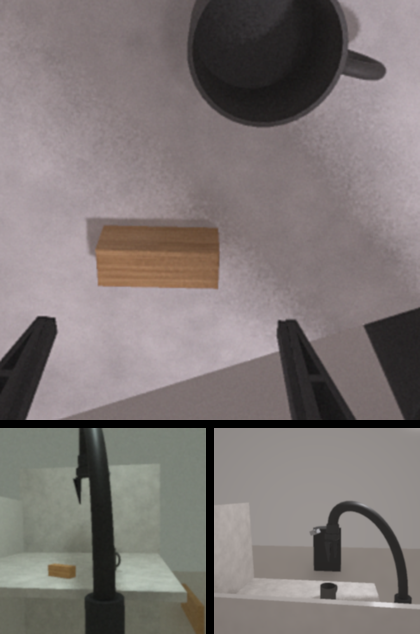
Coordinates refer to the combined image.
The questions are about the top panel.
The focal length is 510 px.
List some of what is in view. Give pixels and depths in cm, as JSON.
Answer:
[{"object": "mug", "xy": [270, 43], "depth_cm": 36.0}, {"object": "block", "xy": [157, 256], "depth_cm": 39.7}]

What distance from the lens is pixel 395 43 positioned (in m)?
0.366

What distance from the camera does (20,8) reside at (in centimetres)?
34.8

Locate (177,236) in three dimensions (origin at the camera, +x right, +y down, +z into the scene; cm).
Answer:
(-2.7, 2.1, 41.6)

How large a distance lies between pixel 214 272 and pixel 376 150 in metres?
0.157

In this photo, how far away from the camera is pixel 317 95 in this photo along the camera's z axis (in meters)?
0.299

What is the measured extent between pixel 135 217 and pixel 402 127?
22.3 cm

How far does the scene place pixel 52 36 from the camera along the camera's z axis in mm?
358

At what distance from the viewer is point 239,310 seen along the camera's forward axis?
1.549 ft

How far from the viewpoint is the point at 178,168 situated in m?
0.407

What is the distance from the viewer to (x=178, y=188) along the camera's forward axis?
41.5 cm

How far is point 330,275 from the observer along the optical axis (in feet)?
1.497

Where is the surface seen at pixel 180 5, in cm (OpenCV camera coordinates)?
(-2.0, -14.2, 35.0)
